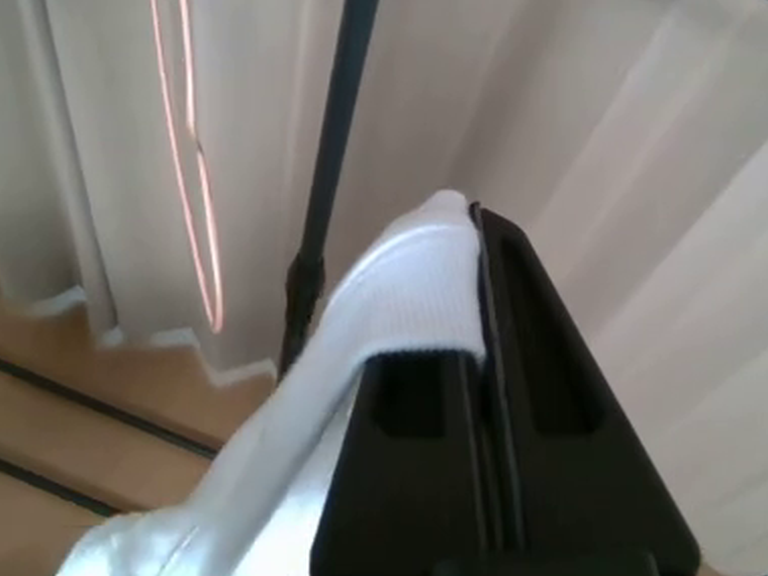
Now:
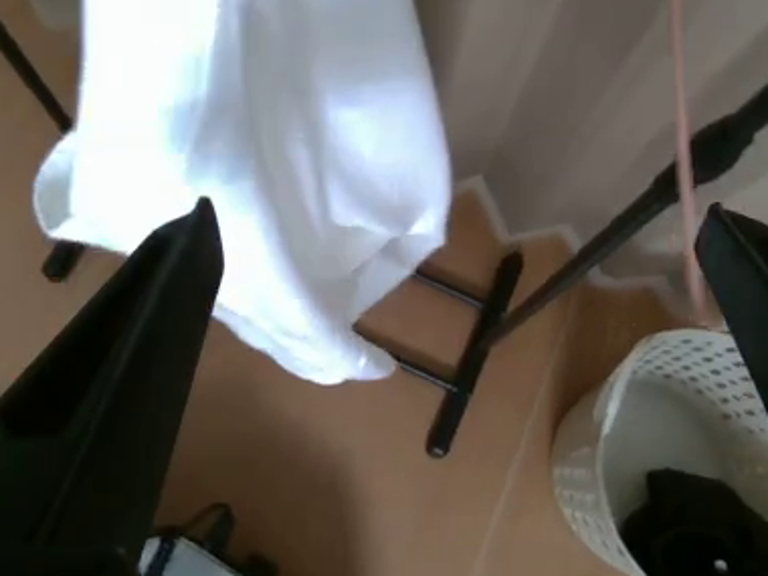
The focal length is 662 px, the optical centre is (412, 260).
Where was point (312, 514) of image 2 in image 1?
out of view
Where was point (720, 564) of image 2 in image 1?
out of view
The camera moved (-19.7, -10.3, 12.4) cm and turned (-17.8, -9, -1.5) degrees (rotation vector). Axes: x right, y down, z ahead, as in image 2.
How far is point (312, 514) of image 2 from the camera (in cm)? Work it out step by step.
Match in image 1: out of view, so can't triangulate
Depth ≈ 113.1 cm
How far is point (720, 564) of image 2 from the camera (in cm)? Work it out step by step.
Match in image 1: out of view, so can't triangulate
Depth ≈ 87.3 cm
